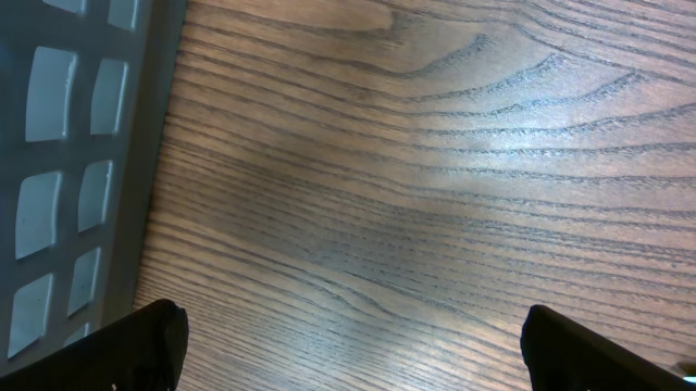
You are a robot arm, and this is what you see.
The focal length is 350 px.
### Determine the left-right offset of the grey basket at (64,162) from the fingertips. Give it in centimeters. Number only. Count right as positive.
-8.7

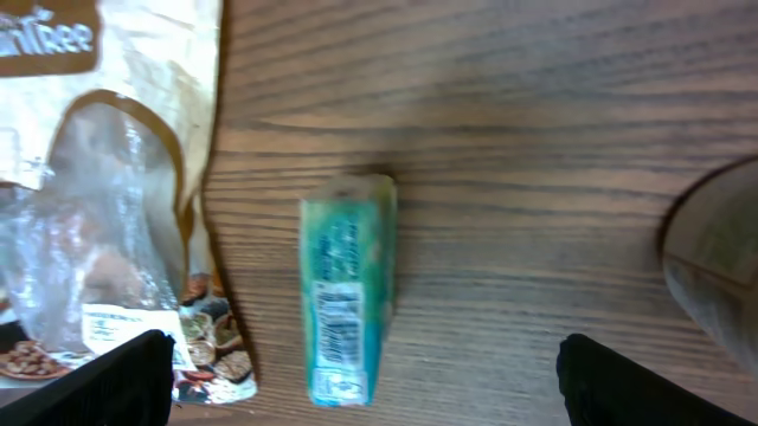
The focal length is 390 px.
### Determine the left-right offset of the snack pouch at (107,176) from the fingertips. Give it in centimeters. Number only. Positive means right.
-11.6

